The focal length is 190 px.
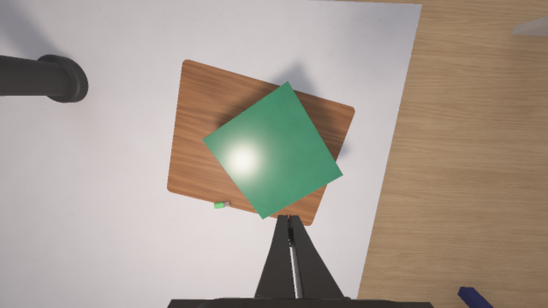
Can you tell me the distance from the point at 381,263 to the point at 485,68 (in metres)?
1.440

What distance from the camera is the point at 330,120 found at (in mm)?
411

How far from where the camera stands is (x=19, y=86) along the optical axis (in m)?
0.305

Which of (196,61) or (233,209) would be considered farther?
(233,209)

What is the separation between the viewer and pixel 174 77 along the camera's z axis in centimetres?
39.3

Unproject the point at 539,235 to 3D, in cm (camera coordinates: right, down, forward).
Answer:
(192.0, 59.1, 140.0)

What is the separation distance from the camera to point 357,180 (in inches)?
17.69

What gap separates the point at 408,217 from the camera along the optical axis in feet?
4.528

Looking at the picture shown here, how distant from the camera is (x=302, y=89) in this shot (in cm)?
39.5

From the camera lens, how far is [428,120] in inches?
46.69

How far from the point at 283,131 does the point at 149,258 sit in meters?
0.515

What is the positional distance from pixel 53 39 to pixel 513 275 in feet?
9.195

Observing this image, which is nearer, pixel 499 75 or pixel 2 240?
pixel 2 240

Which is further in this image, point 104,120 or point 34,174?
point 34,174

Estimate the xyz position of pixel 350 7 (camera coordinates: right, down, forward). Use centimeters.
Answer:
(14.0, -26.8, 35.3)

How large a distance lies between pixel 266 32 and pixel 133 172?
0.427 meters

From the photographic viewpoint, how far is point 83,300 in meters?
0.575

